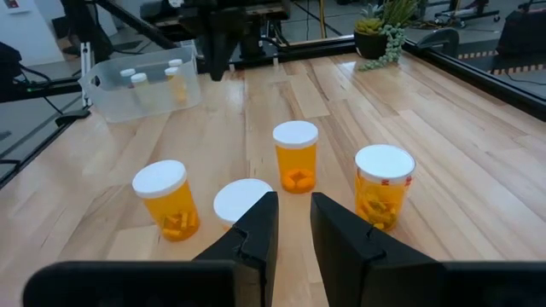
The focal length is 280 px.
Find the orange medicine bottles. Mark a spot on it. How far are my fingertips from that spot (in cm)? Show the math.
Where the fingertips would meet: pixel (296, 202), depth ≈ 10.9 cm
Orange medicine bottles: pixel (297, 158), depth ≈ 27.1 cm
Ahead = object depth - fingertip depth = 27.1 - 10.9 = 16.2 cm
Right of the fingertips ≈ 1.6 cm
Down from the fingertips ≈ -1.6 cm
Distance = sqrt(ahead^2 + right^2 + down^2) = sqrt(16.2^2 + 1.6^2 + (-1.6)^2) = 16.4 cm
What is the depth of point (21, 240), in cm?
28.0
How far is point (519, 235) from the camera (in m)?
0.230
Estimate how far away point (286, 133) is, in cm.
27.4
